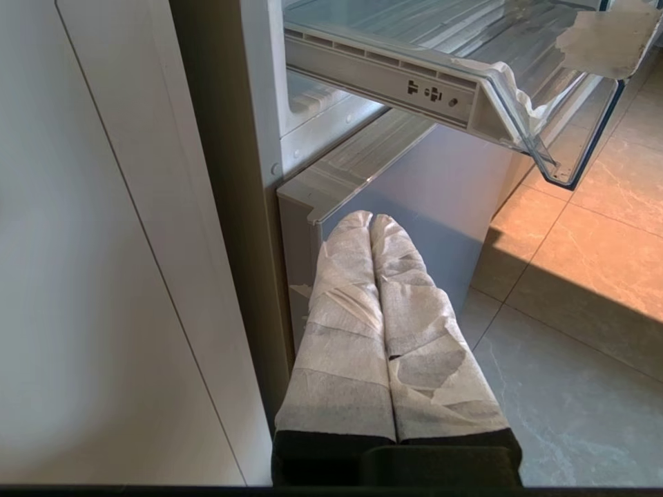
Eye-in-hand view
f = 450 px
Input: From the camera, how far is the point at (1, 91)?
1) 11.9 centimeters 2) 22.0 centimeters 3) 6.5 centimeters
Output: 2) 22.0 centimeters
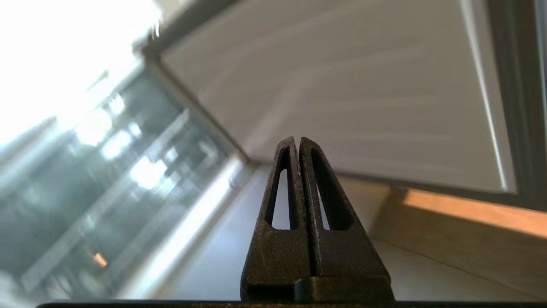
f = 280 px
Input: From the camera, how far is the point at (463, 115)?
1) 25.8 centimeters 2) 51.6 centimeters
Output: 1) 25.8 centimeters
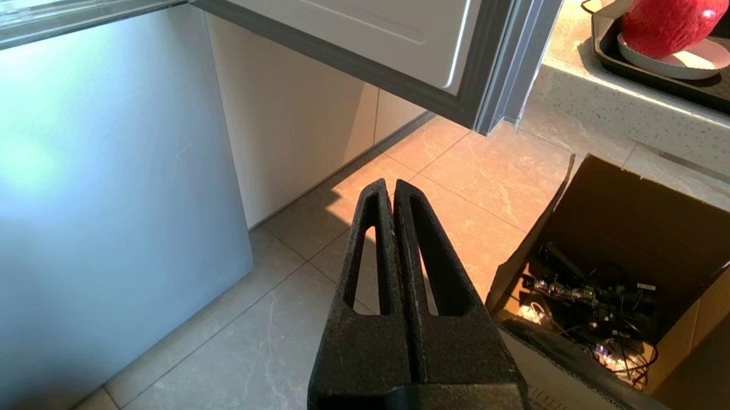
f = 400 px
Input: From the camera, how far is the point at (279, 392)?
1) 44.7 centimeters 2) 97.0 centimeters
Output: 2) 97.0 centimeters
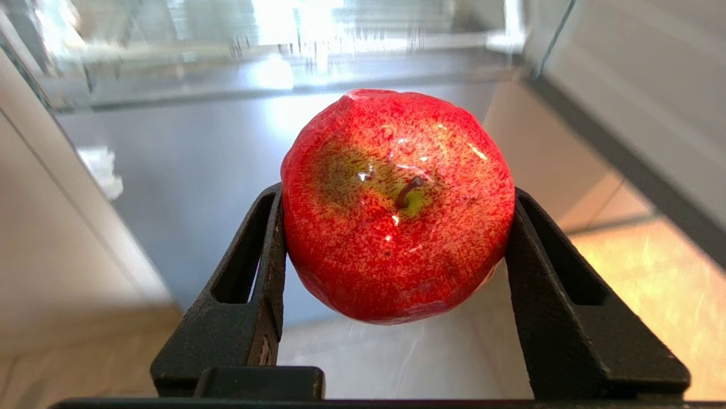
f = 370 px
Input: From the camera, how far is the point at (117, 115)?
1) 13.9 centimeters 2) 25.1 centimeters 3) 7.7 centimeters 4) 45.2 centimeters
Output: 4) 45.2 centimeters
